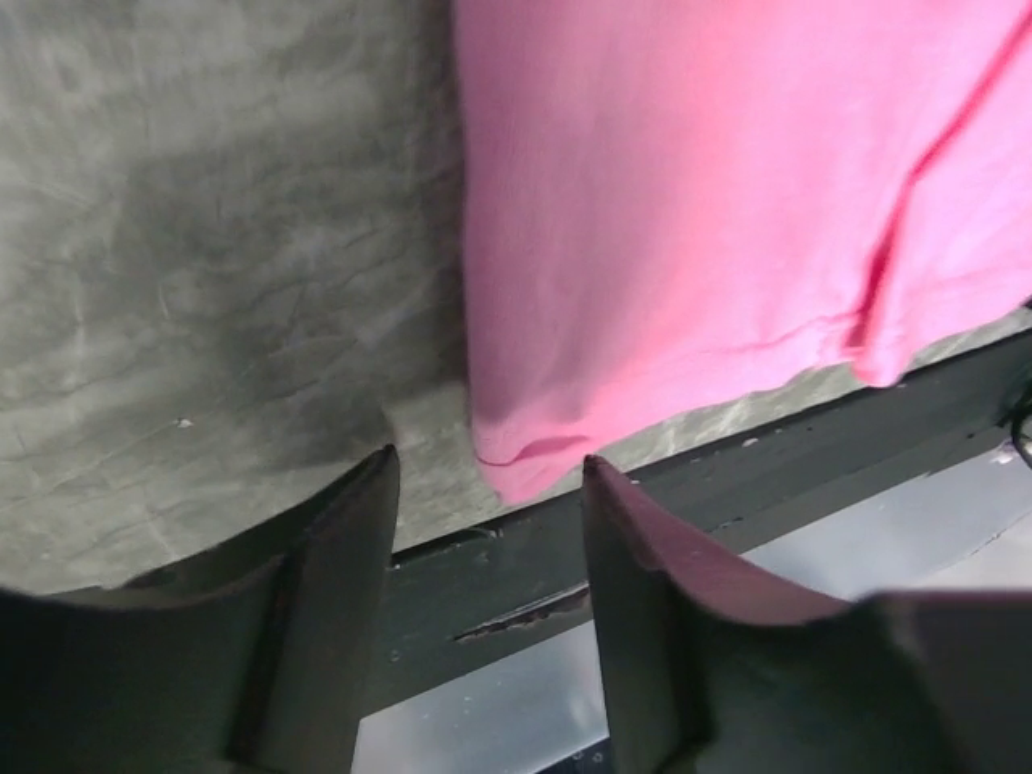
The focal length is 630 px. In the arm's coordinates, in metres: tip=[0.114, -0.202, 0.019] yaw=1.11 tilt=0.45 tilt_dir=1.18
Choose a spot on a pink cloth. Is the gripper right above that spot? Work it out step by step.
Pink cloth: at (729, 197)
Where the gripper would land: (482, 454)
Gap right in the image ≈ 0.064 m
Gap up in the image ≈ 0.049 m
Image right, in the arm's axes = (cos(yaw), sin(yaw)) = (cos(1.11), sin(1.11)) = (0.445, 0.896)
Image up, in the arm's axes = (-sin(yaw), cos(yaw)) = (-0.896, 0.445)
Move = gap right · image right + gap up · image up = 0.064 · (0.445, 0.896) + 0.049 · (-0.896, 0.445) = (-0.015, 0.079) m
Goal = tip + move = (0.114, -0.202) + (-0.015, 0.079) = (0.099, -0.123) m
Distance to move = √((-0.015)² + 0.079²) = 0.080 m
Lined up (within 0.02 m)? 0.080 ≥ 0.02, so no
